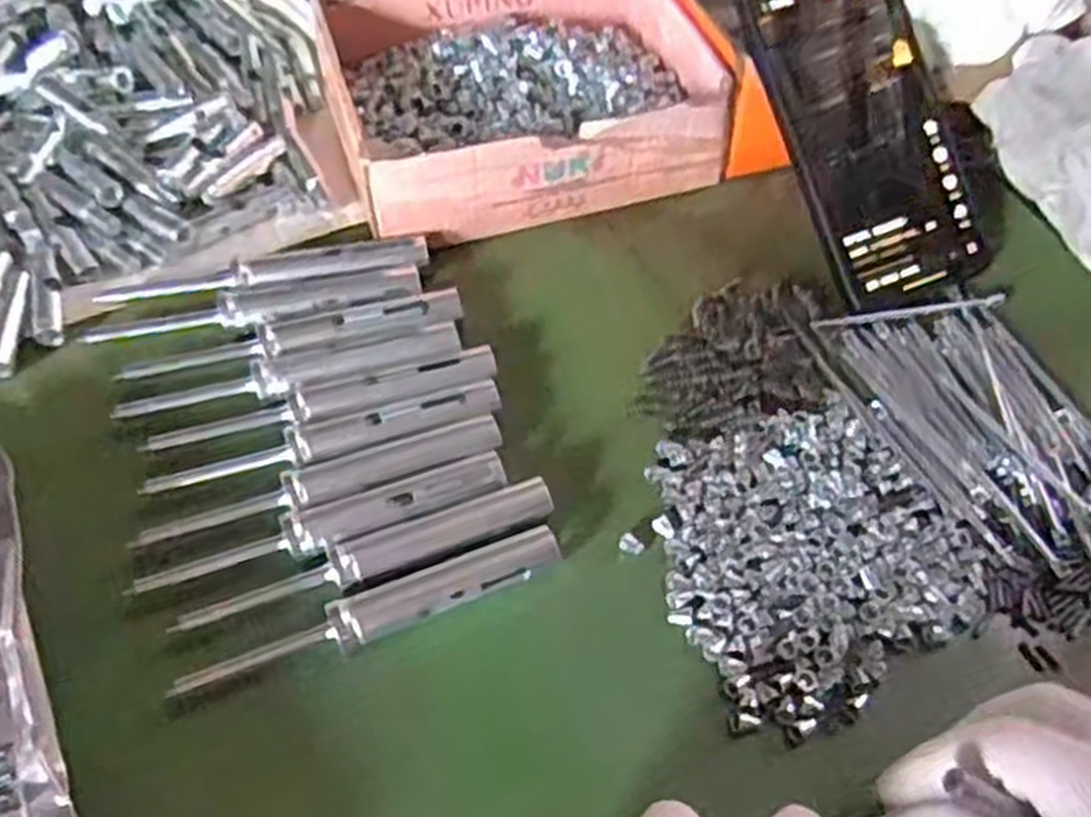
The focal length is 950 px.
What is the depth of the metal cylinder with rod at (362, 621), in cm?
34.7
